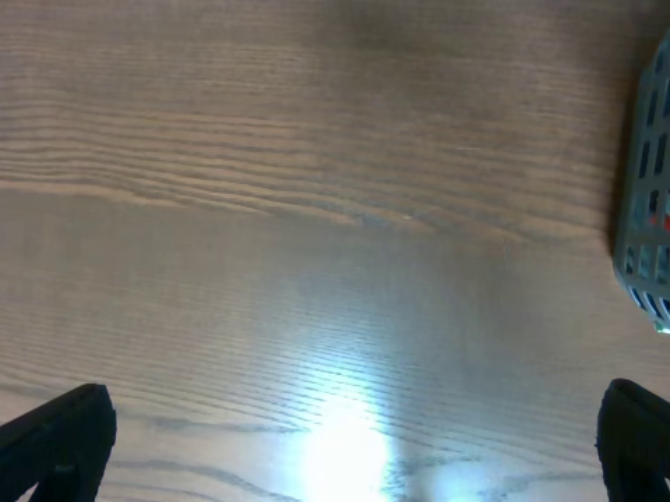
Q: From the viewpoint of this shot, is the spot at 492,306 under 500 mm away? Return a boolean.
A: True
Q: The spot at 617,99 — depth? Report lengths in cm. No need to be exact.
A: About 36 cm.
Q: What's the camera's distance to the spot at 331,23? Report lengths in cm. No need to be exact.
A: About 37 cm.
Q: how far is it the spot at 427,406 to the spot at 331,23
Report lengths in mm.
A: About 330 mm.
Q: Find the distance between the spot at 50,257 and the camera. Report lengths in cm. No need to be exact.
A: About 41 cm.
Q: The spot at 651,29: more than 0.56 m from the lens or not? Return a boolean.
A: False
